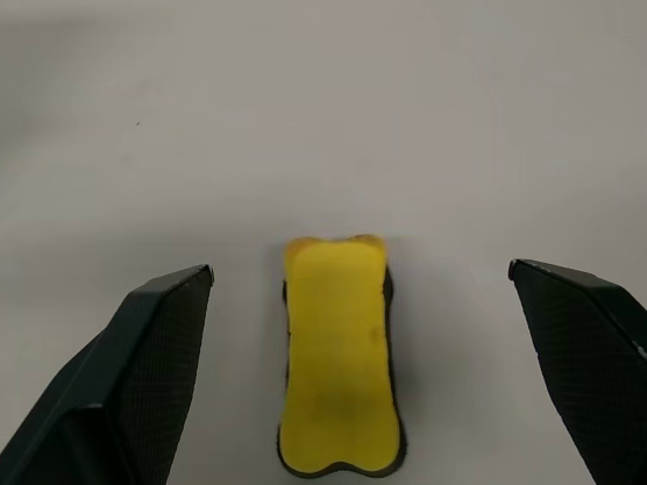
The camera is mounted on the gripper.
The point at (446, 309) has a depth from the camera of 15.8cm.
The camera sees the point at (526, 305) at a depth of 9.9cm.
The depth of the point at (595, 398) is 7.5cm.
